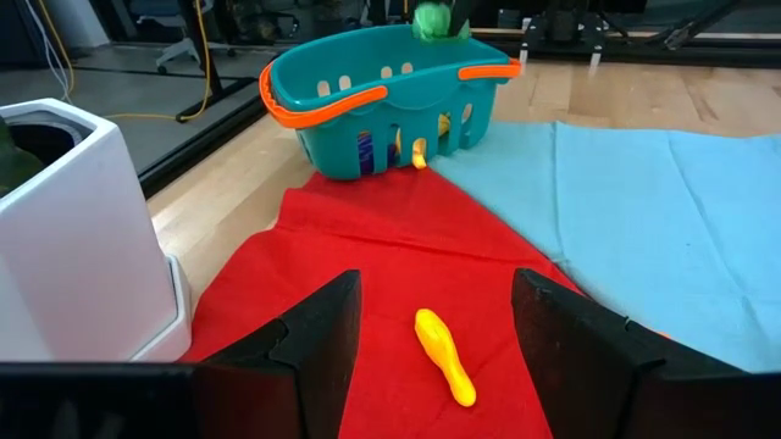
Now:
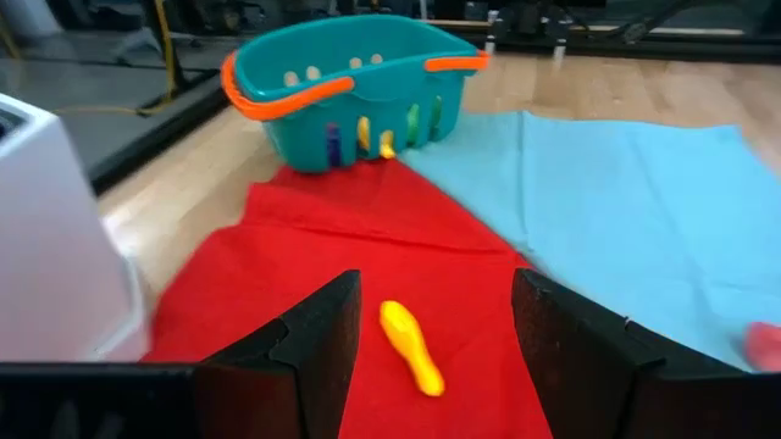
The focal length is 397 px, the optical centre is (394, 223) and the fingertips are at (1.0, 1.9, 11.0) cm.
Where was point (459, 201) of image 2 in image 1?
[491, 210]
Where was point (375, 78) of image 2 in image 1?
[407, 87]
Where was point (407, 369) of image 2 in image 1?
[443, 379]
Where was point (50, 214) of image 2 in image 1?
[108, 217]
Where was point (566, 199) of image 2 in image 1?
[603, 209]
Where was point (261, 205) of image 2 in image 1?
[295, 211]
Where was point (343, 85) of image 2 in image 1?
[376, 94]
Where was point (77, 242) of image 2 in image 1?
[129, 244]
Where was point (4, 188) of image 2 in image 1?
[71, 192]
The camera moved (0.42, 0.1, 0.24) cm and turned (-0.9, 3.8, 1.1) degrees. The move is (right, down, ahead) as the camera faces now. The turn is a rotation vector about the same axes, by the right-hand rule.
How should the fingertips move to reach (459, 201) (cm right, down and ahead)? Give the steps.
Match in image 1: (491, 210)
Lens distortion: small
Without the rotation = (491, 210) rotated by (0.9, -3.8, -1.1) degrees = (463, 202)
Shift in x = 463 - 459 = 4 px, too small to triangulate
Depth by eye ~ 32.7 cm
Right of the camera = (x - centre x) * depth / focal length = (459 - 394) * 32.7 / 397 = 5.4 cm
Down from the camera = (y - centre y) * depth / focal length = (201 - 223) * 32.7 / 397 = -1.8 cm
From the fingertips = (right, down, depth) - fingertips = (5.4, -1.8, 32.7) - (1.0, 1.9, 11.0) = (4.4, -3.7, 21.7) cm
If I closed now, would that point be between the fingertips? no
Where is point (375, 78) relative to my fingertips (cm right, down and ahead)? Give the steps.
Match in image 1: (407, 87)
Lens distortion: small
Without the rotation = (407, 87) rotated by (0.9, -3.8, -1.1) degrees = (378, 80)
Shift in x = 378 - 375 = 3 px, too small to triangulate
Depth by eye ~ 31.7 cm
Right of the camera = (x - centre x) * depth / focal length = (375 - 394) * 31.7 / 397 = -1.5 cm
Down from the camera = (y - centre y) * depth / focal length = (78 - 223) * 31.7 / 397 = -11.6 cm
From the fingertips = (right, down, depth) - fingertips = (-1.5, -11.6, 31.7) - (1.0, 1.9, 11.0) = (-2.5, -13.5, 20.7) cm
If I closed now, would that point be between the fingertips? no
